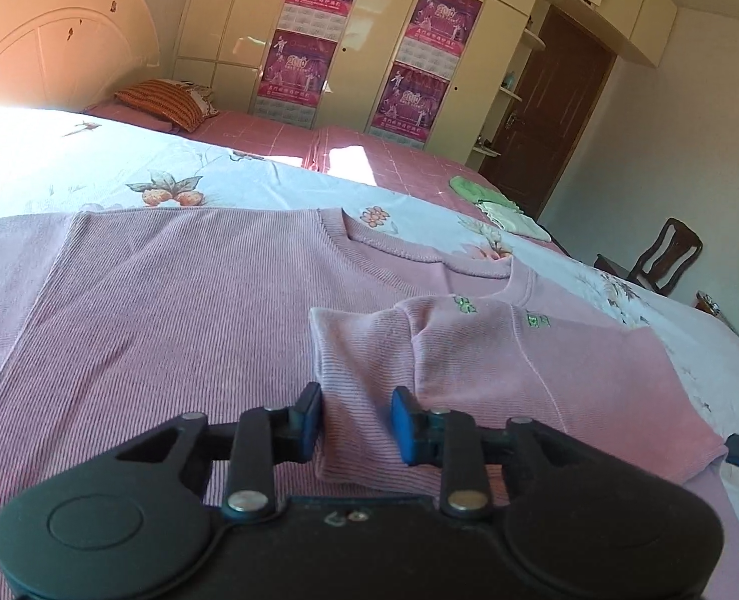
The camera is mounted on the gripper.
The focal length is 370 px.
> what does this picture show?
a black gripper with blue-tipped fingers is at a pink ribbed garment laid out on a bed in a bedroom.
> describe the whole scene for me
it's a bedroom seen at a tilt, with a pink ribbed top spread on a white floral bedspread and a black two-fingered gripper in front of it. behind it there's pink bedding with an orange striped pillow, and cream cupboards with pink and purple posters on them. a brown door and a dark wooden chair are over on the right.
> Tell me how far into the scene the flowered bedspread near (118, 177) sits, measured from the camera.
The range from the camera to the flowered bedspread near (118, 177) is 0.229 metres.
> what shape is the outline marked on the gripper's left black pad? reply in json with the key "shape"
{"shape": "oval"}
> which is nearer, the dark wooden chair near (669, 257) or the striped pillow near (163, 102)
Measured from the camera, the closer of the dark wooden chair near (669, 257) and the striped pillow near (163, 102) is the striped pillow.
